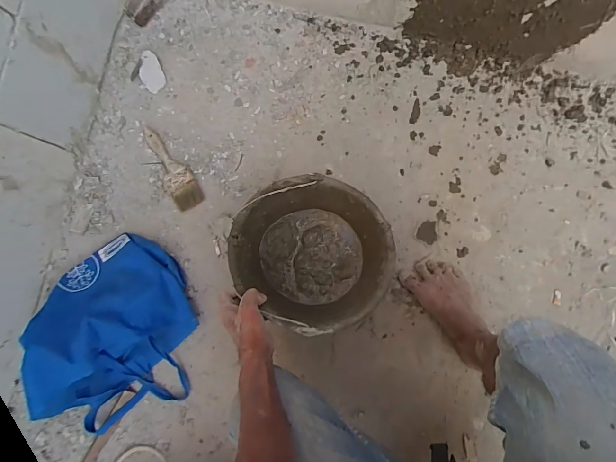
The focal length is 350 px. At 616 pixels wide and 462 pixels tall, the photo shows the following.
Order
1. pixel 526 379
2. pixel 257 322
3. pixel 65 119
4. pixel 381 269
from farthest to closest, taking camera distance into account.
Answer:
1. pixel 65 119
2. pixel 381 269
3. pixel 257 322
4. pixel 526 379

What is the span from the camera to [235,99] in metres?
0.764

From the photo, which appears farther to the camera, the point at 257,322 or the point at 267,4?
the point at 267,4

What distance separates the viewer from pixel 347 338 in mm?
711

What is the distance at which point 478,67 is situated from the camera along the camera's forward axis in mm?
732

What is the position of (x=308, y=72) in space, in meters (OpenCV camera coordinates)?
(0.001, -0.345, 0.755)

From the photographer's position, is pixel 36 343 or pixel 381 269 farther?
pixel 36 343

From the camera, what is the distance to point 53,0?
0.630 meters

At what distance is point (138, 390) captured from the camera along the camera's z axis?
0.732m

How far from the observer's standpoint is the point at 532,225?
69.4cm

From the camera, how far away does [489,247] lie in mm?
699

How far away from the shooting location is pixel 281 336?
2.310ft

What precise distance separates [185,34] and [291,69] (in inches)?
10.34

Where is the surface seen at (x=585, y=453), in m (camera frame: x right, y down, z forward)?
(0.189, 0.152, 0.237)

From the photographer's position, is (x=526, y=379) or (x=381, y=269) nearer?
(x=526, y=379)

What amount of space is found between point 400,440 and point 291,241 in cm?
45.1

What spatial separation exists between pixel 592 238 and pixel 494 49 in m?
0.423

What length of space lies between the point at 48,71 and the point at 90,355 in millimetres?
563

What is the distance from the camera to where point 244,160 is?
75.3cm

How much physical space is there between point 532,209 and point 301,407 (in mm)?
581

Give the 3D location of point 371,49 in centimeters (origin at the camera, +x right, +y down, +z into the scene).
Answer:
(13.8, -39.0, 74.8)

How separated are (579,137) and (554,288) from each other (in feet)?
1.011

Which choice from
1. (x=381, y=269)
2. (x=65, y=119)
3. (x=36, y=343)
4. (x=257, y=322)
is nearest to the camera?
(x=257, y=322)
